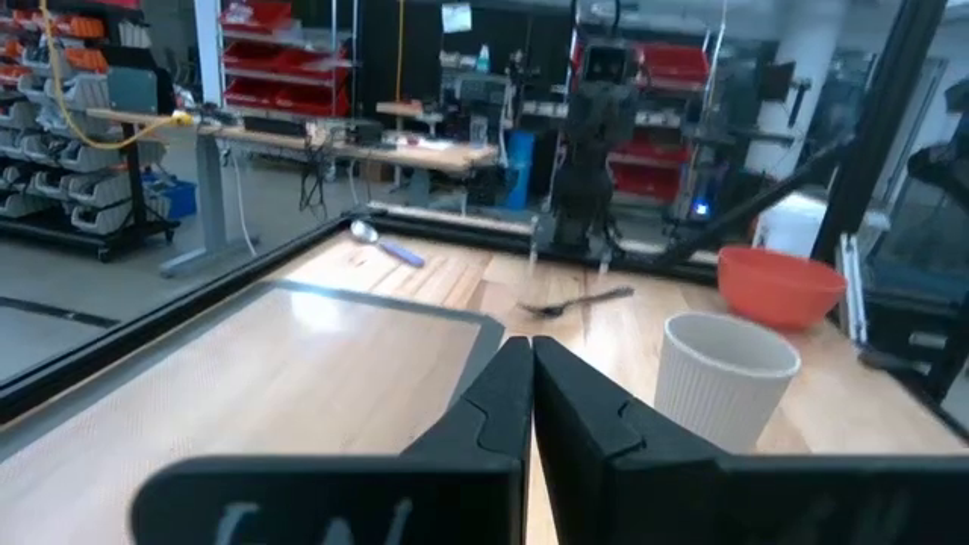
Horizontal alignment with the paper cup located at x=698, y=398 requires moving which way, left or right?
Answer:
Right.
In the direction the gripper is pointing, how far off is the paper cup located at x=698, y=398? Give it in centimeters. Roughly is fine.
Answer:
About 17cm.
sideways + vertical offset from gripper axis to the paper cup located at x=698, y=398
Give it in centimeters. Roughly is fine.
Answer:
12cm right / 12cm down.
